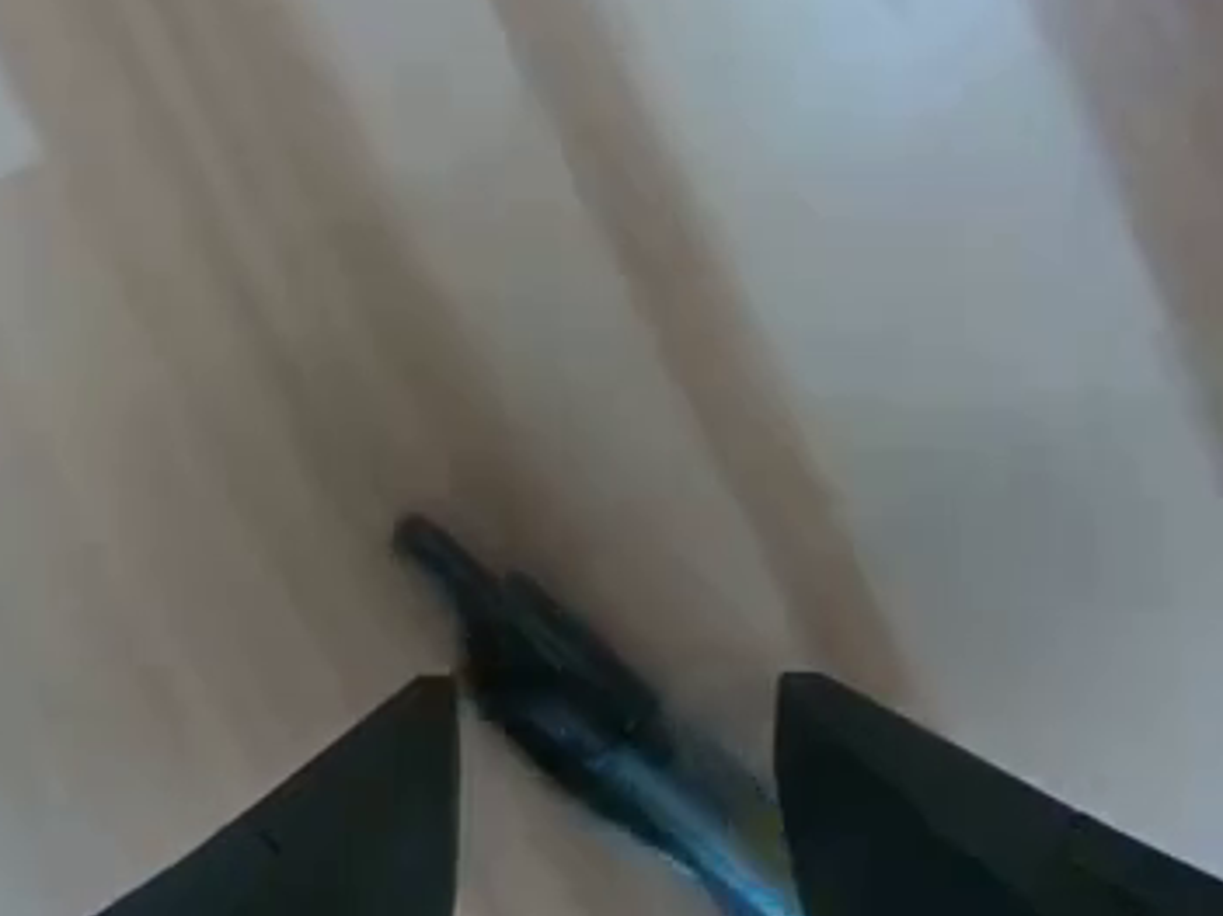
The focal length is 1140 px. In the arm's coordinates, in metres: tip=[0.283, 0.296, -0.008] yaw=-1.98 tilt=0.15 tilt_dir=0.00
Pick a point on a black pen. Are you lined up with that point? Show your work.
Black pen: at (573, 712)
Spot straight below the gripper: (617, 700)
Offset right in the image ≈ -0.005 m
Offset up in the image ≈ -0.001 m
Image right, in the arm's axes = (cos(yaw), sin(yaw)) = (cos(-1.98), sin(-1.98)) = (-0.398, -0.917)
Image up, in the arm's axes = (-sin(yaw), cos(yaw)) = (0.917, -0.398)
Move = offset right * image right + offset up * image up = -0.005 * (-0.398, -0.917) + (-0.001) * (0.917, -0.398) = (0.001, 0.005) m
Goal = tip + move = (0.283, 0.296) + (0.001, 0.005) = (0.284, 0.301) m
Distance to move = sqrt(0.001^2 + 0.005^2) = 0.005 m
Lined up (within 0.02 m)? 0.005 < 0.02, so yes
